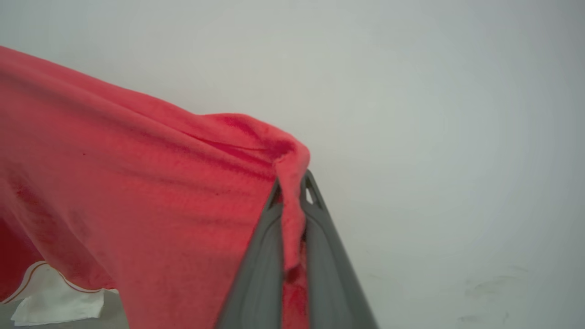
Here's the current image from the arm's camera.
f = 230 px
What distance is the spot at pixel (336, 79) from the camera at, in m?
0.276 m
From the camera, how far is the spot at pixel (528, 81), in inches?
9.9 in
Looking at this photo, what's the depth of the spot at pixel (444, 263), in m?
0.349 m
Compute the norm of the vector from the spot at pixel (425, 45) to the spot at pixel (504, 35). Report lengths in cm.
9.2 cm
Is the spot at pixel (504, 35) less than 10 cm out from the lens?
nope
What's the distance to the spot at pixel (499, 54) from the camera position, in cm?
24.5 cm
